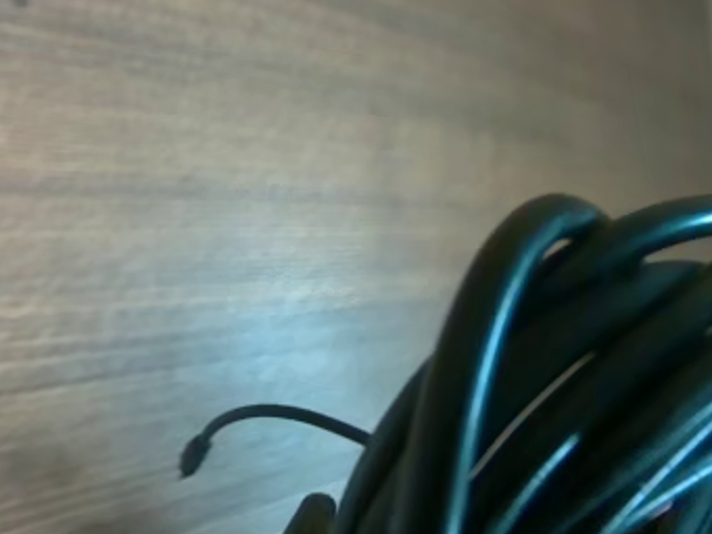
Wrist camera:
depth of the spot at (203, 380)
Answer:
Estimated at 10.8 in.
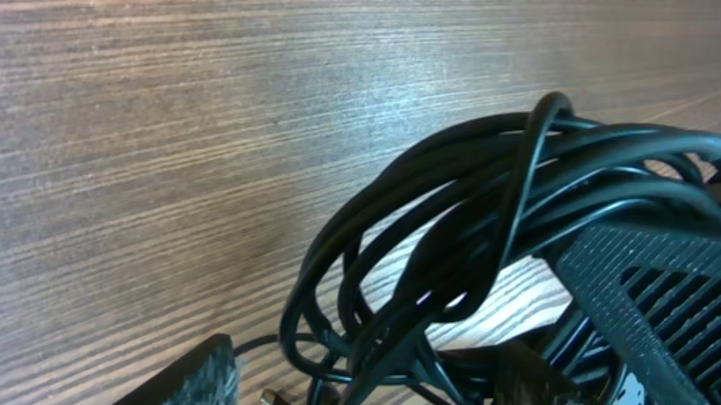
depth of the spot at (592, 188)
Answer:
Estimated at 3.6 in.
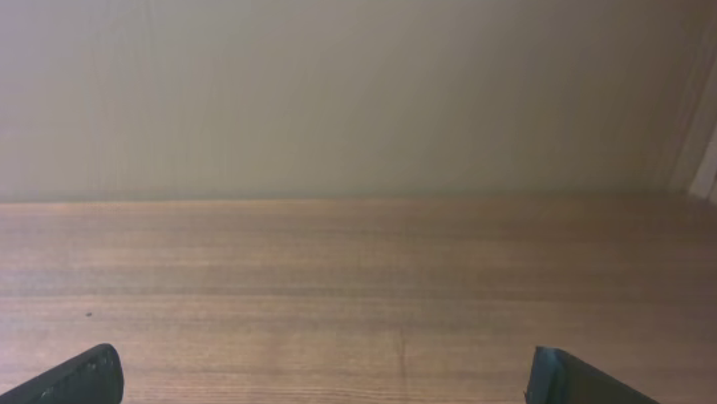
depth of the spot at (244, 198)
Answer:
Estimated at 25.2 in.
